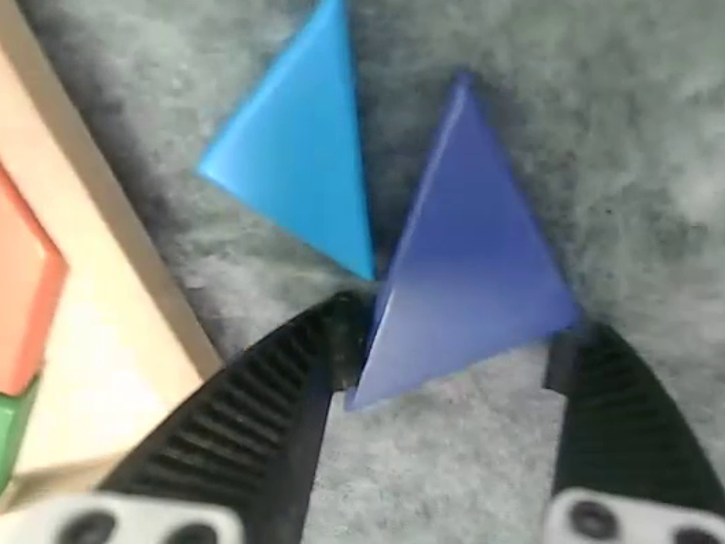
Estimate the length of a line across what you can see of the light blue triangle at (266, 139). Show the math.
True size ≈ 2.3 cm
Edge pixels: (209, 145), (359, 130)
Size in the image = √((359 - 209)² + (145 - 130)²) = 151 px
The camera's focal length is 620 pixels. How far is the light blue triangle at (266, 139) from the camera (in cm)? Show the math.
Distance from the camera = focal length · true size / size in the image = 620 · 2.3 / 151 = 9.4 cm
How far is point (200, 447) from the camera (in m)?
0.085
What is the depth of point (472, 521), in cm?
14.6
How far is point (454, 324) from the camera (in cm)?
10.6
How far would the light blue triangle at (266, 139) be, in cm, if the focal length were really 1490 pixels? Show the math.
Distance from the camera = focal length · true size / size in the image = 1490 · 2.3 / 151 = 22.7 cm
